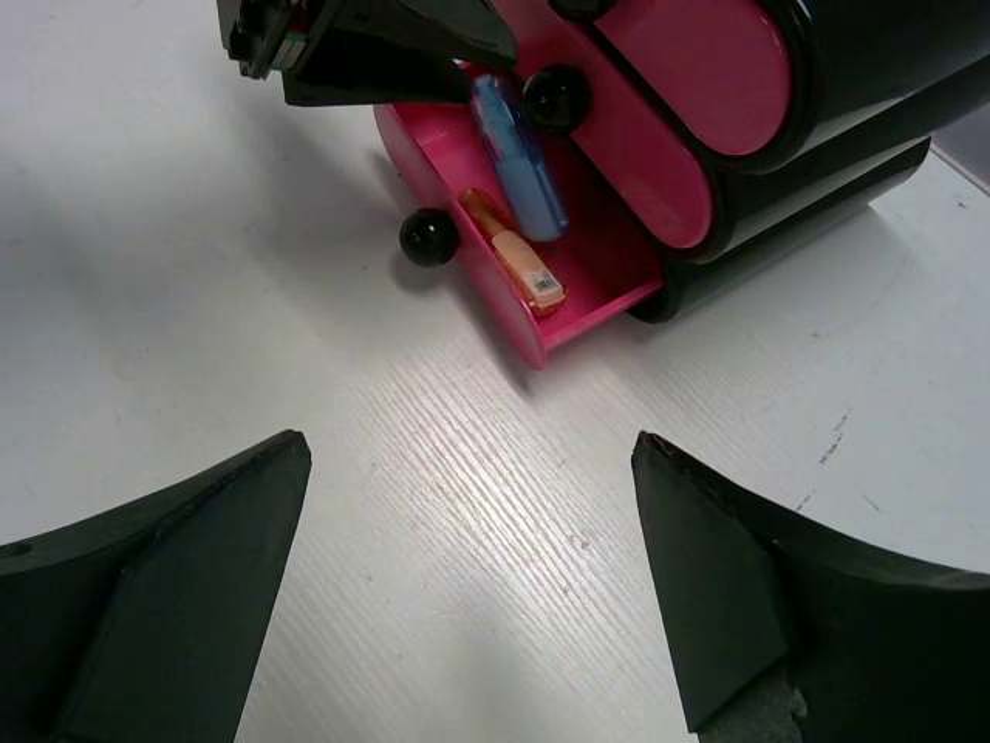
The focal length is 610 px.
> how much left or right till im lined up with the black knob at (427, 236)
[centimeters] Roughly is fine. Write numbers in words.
Three centimetres left
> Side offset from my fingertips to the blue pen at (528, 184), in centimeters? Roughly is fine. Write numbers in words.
Two centimetres right
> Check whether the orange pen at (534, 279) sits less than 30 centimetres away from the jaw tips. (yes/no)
Yes
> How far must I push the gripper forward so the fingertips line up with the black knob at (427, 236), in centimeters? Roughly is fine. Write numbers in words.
Sixteen centimetres
